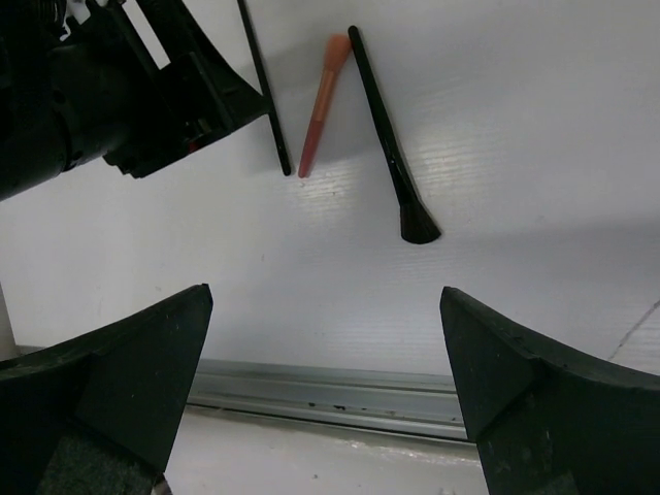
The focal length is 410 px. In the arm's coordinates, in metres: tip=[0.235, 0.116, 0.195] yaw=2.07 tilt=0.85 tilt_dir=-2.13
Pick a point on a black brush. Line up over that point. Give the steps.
Black brush: pixel (420, 229)
Spot straight below the gripper: (449, 238)
Offset right in the image ~ -0.020 m
Offset up in the image ~ 0.007 m
Image right, in the arm's axes = (cos(yaw), sin(yaw)) = (cos(2.07), sin(2.07)) = (-0.479, 0.878)
Image up, in the arm's axes = (-sin(yaw), cos(yaw)) = (-0.878, -0.479)
Move = offset right * image right + offset up * image up = -0.020 * (-0.479, 0.878) + 0.007 * (-0.878, -0.479) = (0.003, -0.021) m
Goal = tip + move = (0.235, 0.116) + (0.003, -0.021) = (0.238, 0.095) m
Distance to move = sqrt(0.003**2 + (-0.021)**2) = 0.021 m
Lined up to begin with (within 0.02 m)? 0.021 >= 0.02, so no
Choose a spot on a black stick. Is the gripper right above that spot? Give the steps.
Black stick: pixel (278, 134)
Spot straight below the gripper: (449, 238)
Offset right in the image ~ -0.150 m
Offset up in the image ~ 0.083 m
Image right, in the arm's axes = (cos(yaw), sin(yaw)) = (cos(2.07), sin(2.07)) = (-0.479, 0.878)
Image up, in the arm's axes = (-sin(yaw), cos(yaw)) = (-0.878, -0.479)
Move = offset right * image right + offset up * image up = -0.150 * (-0.479, 0.878) + 0.083 * (-0.878, -0.479) = (-0.001, -0.171) m
Goal = tip + move = (0.235, 0.116) + (-0.001, -0.171) = (0.234, -0.055) m
Distance to move = sqrt((-0.001)**2 + (-0.171)**2) = 0.171 m
Lined up (within 0.02 m)? 0.171 >= 0.02, so no
